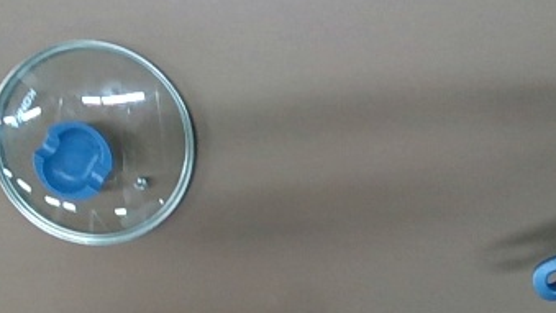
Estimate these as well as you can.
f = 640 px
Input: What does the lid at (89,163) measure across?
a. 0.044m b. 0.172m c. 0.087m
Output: b.
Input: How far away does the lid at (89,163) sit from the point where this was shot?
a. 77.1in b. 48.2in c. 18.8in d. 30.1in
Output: c.
